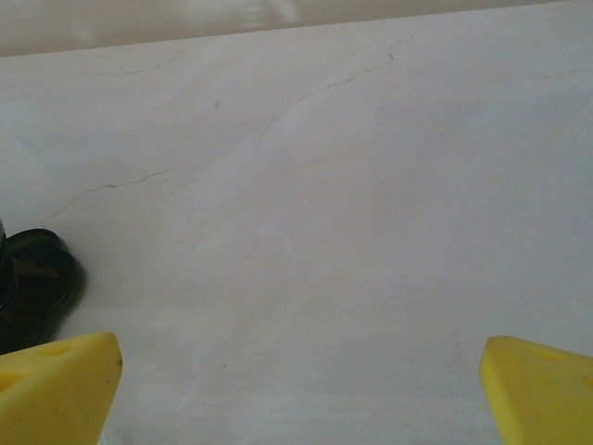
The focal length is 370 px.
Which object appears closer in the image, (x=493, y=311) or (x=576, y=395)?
(x=576, y=395)

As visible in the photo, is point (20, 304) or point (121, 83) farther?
point (121, 83)

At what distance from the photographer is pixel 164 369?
0.169 meters

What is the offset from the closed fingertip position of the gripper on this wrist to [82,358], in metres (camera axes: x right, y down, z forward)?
(-0.048, -0.004, -0.014)

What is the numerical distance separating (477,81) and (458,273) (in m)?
0.177

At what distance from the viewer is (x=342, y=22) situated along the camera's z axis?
1.283 feet

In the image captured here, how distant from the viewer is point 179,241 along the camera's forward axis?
0.713ft

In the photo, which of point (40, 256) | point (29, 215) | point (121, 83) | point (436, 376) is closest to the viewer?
point (436, 376)

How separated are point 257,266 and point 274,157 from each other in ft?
0.292

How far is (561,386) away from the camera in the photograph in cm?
6.7

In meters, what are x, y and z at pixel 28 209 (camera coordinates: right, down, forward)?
(-0.188, -0.009, 0.255)

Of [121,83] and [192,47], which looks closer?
[121,83]

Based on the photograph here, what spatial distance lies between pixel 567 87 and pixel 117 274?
0.328 metres

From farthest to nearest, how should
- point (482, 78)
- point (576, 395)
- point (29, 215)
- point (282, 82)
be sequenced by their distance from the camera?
point (282, 82) → point (482, 78) → point (29, 215) → point (576, 395)

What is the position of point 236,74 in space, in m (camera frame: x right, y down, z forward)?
(-0.054, -0.137, 0.336)

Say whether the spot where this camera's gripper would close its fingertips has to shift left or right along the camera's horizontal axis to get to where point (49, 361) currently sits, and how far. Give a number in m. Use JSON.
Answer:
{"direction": "left", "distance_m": 0.052}

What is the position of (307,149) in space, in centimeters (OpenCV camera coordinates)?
(0.9, -5.1, 25.4)

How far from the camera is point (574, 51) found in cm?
28.6

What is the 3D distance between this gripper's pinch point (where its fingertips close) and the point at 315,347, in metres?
0.076

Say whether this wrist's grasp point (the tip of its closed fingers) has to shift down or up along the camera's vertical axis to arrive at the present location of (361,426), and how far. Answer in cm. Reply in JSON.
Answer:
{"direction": "down", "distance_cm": 4.7}

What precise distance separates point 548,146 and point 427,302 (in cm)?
13.9

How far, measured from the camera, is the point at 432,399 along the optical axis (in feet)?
0.479

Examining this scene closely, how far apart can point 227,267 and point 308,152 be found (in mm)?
101

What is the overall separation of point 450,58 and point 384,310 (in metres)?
0.239

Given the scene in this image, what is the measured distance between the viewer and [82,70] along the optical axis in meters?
0.386

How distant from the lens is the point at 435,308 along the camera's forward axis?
170 millimetres

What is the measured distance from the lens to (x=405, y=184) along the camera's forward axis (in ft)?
0.725
